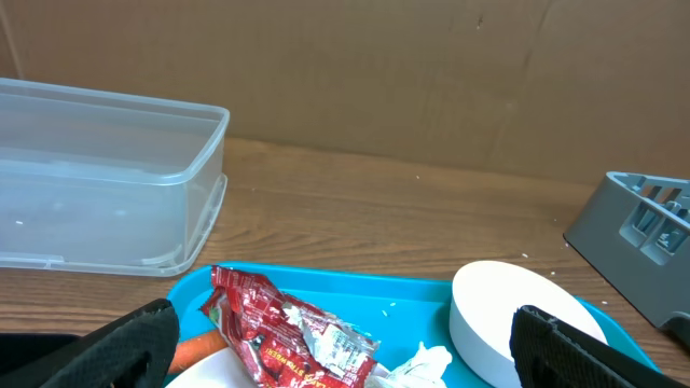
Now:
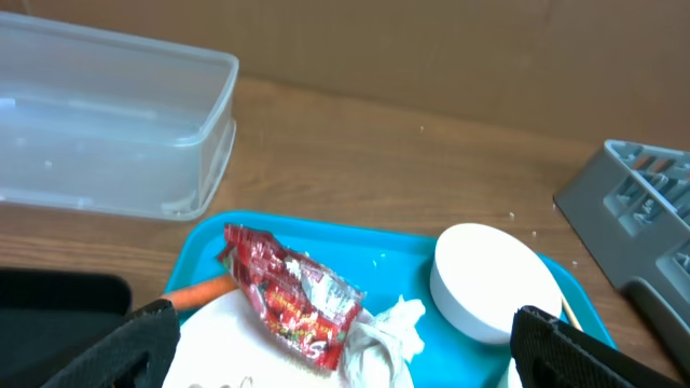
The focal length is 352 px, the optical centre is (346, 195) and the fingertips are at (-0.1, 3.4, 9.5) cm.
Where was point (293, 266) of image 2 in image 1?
[293, 314]
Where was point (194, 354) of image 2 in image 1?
out of view
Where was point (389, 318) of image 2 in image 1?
[411, 370]
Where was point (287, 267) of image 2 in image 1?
[285, 316]
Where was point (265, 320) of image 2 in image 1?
[260, 383]
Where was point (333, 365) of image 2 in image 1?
out of view
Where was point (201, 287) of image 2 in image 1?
[182, 347]
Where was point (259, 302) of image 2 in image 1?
[252, 361]
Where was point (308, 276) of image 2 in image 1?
[311, 326]
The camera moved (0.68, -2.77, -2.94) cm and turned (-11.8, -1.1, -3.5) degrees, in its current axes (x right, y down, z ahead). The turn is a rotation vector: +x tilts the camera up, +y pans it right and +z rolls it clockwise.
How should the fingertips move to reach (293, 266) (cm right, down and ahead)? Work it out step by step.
Match in image 1: (293, 314)
Lens distortion: small
Corrected for the turn = (293, 314) rotated by (11.8, 1.1, 3.5) degrees = (297, 234)
Disparity in y = 234 - 266 = -32 px
Pixels from centre = 234 - 195 = 39 px
Depth = (focal length · move down - pixels from centre · move ahead) / disparity = (352 · (-2.77) - 39 · (-2.94)) / (-32) = (-975.04 - (-114.66)) / (-32) = -860.38 / (-32) = 26.9 cm
Right of the camera = (x - centre x) · depth / focal length = (293 - 346) · 26.9 / 352 = -4.1 cm
Down from the camera = (y - centre y) · depth / focal length = (266 - 195) · 26.9 / 352 = 5.4 cm
Offset = (right, down, depth) - fingertips = (-4.1, 5.4, 26.9) - (-0.1, 3.4, 9.5) = (-4.0, 2.0, 17.4) cm
Between the fingers? no
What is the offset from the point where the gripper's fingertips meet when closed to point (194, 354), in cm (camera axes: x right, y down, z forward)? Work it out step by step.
Match in image 1: out of view, so can't triangulate
Depth ≈ 25.1 cm
Right of the camera ≈ -10.9 cm
Down from the camera ≈ 11.5 cm
Offset = (right, down, depth) - fingertips = (-10.9, 11.5, 25.1) - (-0.1, 3.4, 9.5) = (-10.8, 8.1, 15.6) cm
Between the fingers? no
